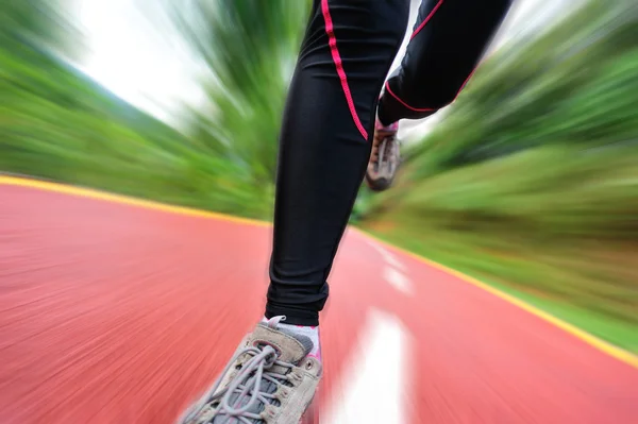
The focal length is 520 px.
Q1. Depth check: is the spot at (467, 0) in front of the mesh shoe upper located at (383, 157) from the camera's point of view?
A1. yes

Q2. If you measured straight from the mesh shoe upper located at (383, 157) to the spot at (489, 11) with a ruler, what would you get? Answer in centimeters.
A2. The distance is about 62.1 centimeters.

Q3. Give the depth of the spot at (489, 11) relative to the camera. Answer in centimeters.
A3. The camera is 75.4 centimeters from the spot at (489, 11).

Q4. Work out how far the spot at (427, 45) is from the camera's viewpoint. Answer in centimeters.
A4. The spot at (427, 45) sits about 80.2 centimeters away.

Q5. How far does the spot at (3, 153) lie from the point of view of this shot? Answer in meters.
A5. I'd say 1.720 meters.

